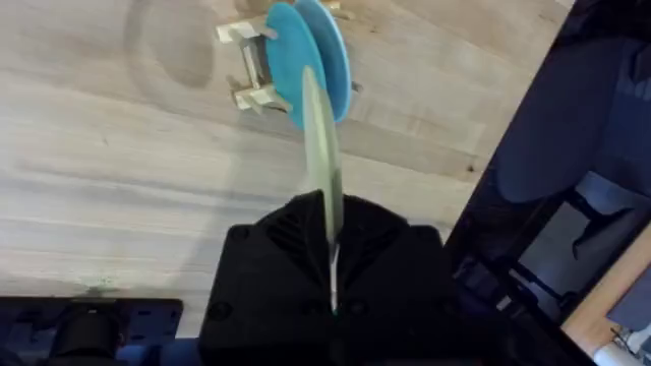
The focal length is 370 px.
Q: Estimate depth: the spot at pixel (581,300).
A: 136.6cm.
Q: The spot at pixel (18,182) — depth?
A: 35.4cm.
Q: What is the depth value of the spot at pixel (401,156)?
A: 51.4cm.
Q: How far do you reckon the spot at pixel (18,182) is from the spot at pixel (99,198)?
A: 6.7cm.
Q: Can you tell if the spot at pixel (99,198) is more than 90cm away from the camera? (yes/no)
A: No.
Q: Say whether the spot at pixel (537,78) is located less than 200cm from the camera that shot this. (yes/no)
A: Yes.
